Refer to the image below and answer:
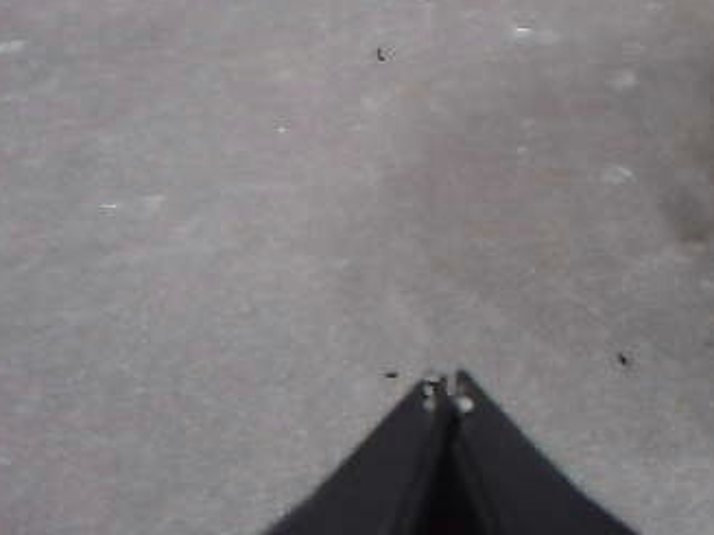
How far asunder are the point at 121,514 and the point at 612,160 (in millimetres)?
230

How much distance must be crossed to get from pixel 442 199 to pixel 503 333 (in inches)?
3.33

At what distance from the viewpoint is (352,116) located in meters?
0.455

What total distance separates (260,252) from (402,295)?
0.208 feet

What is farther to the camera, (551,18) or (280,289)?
(551,18)

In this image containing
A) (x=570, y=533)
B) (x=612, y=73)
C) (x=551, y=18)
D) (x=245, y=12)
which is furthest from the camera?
(x=245, y=12)

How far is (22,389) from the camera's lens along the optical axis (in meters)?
0.329

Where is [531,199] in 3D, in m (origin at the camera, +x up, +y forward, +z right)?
(0.026, 0.379, 0.068)

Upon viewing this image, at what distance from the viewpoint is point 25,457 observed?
30.4 cm

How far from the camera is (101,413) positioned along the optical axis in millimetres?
314

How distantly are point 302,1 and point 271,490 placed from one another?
37.8 cm

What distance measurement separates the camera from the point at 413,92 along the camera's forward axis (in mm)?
469

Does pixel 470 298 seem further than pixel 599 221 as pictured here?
No

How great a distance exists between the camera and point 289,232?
0.382 metres

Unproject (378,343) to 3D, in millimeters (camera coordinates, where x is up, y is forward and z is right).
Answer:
(-25, 322, 7)

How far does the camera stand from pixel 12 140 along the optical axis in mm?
475

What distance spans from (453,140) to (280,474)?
19.2cm

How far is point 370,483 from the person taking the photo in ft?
0.327

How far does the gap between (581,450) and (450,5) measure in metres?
0.344

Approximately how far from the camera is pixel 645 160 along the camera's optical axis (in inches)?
15.43

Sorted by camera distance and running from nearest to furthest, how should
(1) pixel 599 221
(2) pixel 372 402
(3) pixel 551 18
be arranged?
(2) pixel 372 402
(1) pixel 599 221
(3) pixel 551 18

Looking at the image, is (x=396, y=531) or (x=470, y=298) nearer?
(x=396, y=531)

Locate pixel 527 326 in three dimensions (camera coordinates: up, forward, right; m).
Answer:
(-0.019, 0.319, 0.055)
